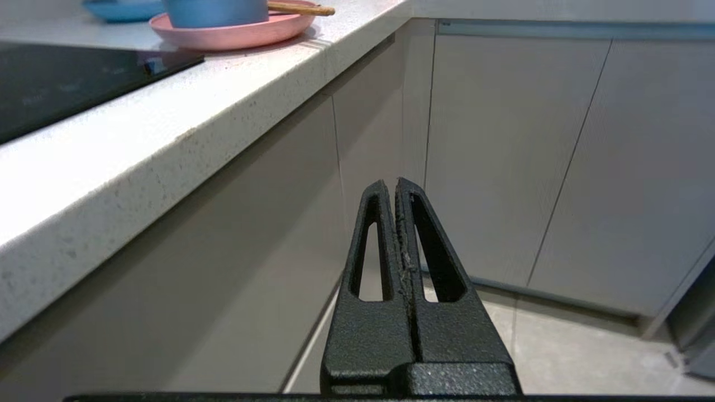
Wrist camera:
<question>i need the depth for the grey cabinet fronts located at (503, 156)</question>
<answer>Roughly 828 millimeters.</answer>
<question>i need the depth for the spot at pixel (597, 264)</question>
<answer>Roughly 904 millimeters.</answer>
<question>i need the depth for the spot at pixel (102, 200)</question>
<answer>Roughly 196 millimeters.</answer>
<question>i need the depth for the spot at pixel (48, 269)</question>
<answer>Roughly 175 millimeters.</answer>
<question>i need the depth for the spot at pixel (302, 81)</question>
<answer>Roughly 365 millimeters.</answer>
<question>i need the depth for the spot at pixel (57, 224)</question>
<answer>Roughly 176 millimeters.</answer>
